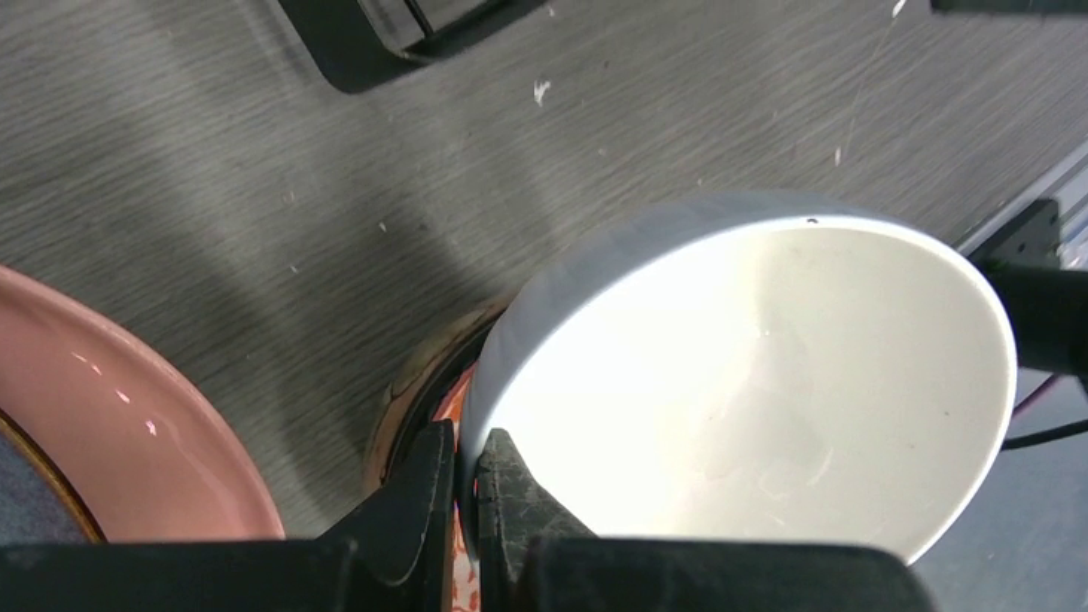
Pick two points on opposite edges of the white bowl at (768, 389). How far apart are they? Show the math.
Actual span ≈ 10.9 cm
Opposite edges: (484, 345), (1015, 392)
Span in pixels = √((1015 - 484)² + (392 - 345)²) = 533 px
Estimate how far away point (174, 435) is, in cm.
15.6
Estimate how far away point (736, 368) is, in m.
0.163
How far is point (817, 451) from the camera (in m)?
0.167
